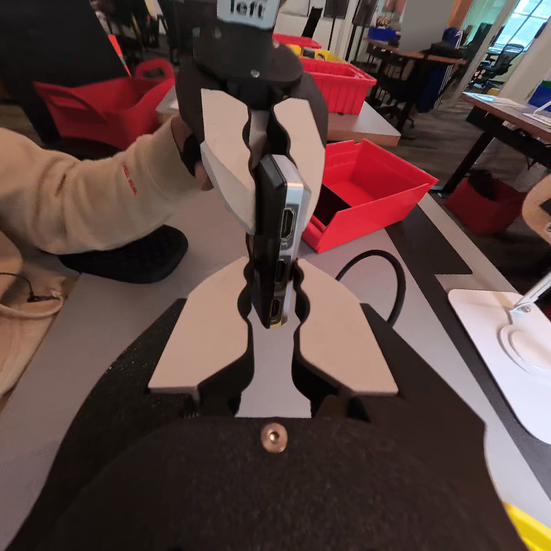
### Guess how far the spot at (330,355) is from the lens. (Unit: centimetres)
7.2

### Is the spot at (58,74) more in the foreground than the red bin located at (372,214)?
no

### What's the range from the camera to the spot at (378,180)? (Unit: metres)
0.566

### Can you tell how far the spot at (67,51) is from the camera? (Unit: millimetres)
771

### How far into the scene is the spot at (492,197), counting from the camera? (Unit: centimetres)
175.4

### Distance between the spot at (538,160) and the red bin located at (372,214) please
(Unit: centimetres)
168.4

